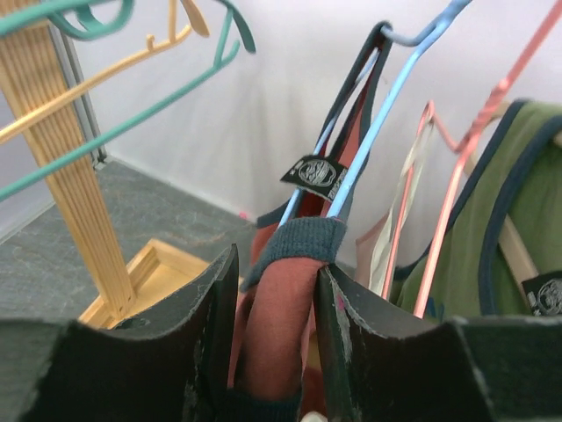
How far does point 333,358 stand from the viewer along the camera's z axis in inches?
3.71

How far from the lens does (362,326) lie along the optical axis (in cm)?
6.8

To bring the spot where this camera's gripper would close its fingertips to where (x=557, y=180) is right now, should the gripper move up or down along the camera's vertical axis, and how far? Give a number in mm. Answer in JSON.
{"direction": "up", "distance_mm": 44}

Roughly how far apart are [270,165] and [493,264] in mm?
430

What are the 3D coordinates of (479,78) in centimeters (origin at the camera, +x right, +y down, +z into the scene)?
(24.6, -16.3, 41.8)

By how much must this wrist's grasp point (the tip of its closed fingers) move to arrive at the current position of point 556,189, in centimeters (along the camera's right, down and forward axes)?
(20.9, -3.7, 10.4)

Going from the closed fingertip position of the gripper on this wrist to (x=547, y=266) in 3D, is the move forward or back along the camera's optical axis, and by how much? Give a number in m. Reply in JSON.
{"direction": "forward", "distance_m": 0.097}

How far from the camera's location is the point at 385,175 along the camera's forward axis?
0.556 m

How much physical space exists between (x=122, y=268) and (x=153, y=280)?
112 mm

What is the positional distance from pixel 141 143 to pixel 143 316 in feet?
2.499

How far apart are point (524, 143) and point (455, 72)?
7.60 inches

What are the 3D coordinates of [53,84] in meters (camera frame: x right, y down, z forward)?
(-0.198, -0.111, 0.296)

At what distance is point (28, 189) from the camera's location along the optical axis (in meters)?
0.731

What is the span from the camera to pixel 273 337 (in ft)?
0.383

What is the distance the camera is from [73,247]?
2.122 ft

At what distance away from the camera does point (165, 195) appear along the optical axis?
30.14 inches

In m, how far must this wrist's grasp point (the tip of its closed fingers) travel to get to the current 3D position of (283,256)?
0.016

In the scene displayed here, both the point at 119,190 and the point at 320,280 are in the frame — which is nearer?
the point at 320,280

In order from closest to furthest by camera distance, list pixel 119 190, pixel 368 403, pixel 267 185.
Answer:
pixel 368 403
pixel 267 185
pixel 119 190

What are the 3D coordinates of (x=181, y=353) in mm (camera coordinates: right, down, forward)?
(-18, 26, 62)

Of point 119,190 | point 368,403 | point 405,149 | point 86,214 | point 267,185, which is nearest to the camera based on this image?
point 368,403

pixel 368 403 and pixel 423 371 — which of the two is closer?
pixel 423 371

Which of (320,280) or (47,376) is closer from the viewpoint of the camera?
(47,376)

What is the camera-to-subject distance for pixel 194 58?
565mm

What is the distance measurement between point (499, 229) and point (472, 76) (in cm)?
23.0

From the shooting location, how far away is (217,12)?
50.0cm

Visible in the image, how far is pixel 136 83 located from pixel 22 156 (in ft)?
0.914
